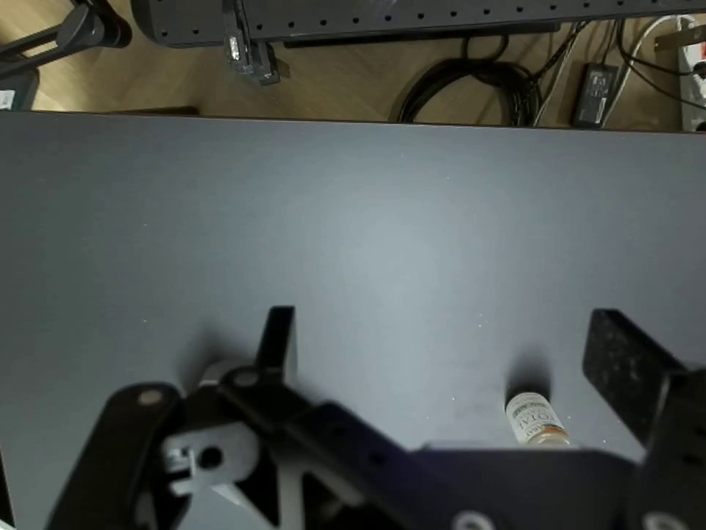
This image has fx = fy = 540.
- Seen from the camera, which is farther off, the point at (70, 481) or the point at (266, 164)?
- the point at (266, 164)
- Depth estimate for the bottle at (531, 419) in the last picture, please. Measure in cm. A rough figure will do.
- 58 cm
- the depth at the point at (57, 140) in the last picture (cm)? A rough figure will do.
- 55 cm
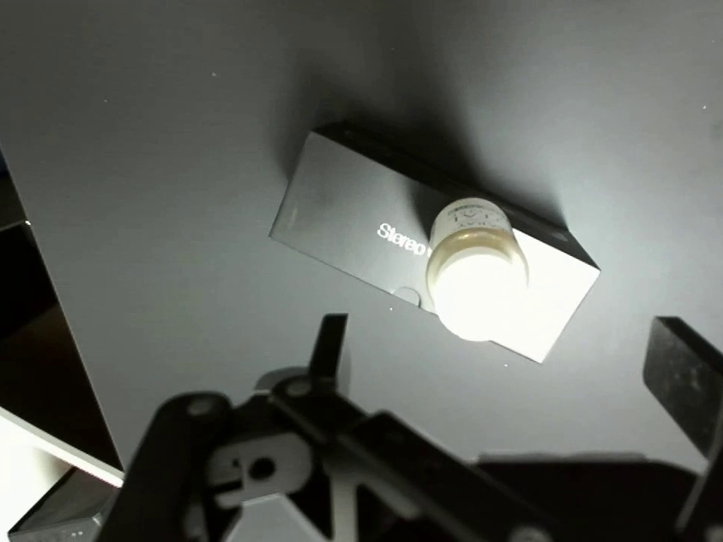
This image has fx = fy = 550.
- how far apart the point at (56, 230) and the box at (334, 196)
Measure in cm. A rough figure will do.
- 29 cm
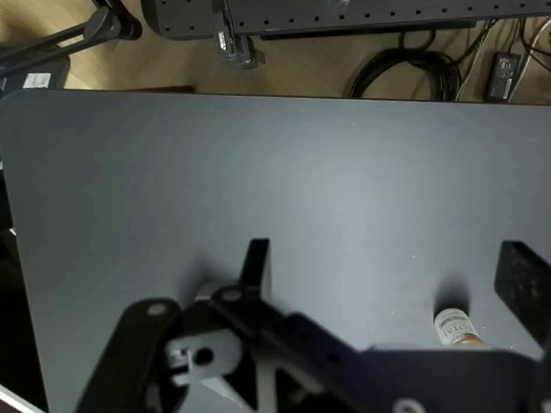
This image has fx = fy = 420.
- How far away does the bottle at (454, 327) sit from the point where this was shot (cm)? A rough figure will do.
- 56 cm
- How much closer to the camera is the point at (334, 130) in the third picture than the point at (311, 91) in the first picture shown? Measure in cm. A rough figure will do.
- 70 cm
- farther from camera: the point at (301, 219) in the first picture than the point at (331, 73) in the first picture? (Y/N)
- N
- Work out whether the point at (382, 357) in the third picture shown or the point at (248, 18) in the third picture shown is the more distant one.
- the point at (248, 18) in the third picture shown
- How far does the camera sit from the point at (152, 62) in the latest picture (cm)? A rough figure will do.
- 129 cm
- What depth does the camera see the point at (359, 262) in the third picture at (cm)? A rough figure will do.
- 60 cm
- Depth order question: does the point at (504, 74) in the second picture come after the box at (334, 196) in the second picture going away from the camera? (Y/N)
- Y
